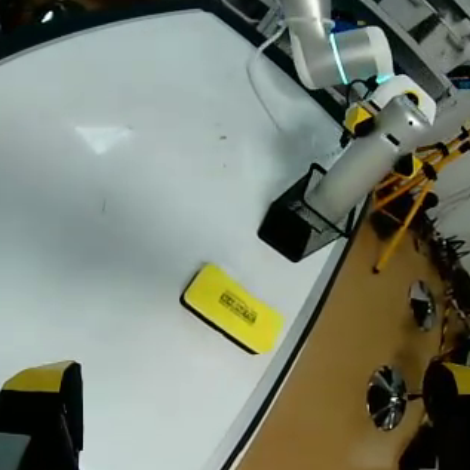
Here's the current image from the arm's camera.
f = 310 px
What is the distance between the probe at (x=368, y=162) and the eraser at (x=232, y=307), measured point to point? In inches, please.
8.1 in.

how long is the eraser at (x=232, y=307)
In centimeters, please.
11.3 cm.

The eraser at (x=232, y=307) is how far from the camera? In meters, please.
0.323 m.

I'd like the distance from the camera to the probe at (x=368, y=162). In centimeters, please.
29.2 cm.

